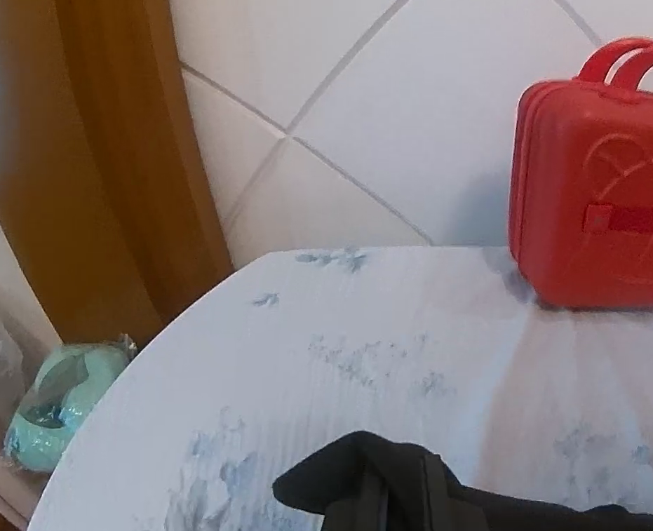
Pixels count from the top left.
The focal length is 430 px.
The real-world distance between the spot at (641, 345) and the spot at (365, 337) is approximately 28.9 cm.
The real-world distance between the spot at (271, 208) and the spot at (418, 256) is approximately 28.0 cm.
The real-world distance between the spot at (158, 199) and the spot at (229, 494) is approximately 44.2 cm.
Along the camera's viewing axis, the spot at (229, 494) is 30.2 cm out.
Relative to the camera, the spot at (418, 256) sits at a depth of 53.9 cm.
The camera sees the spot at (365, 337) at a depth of 42.8 cm.
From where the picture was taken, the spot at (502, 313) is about 42.3 cm away.
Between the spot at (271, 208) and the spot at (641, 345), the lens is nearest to the spot at (641, 345).
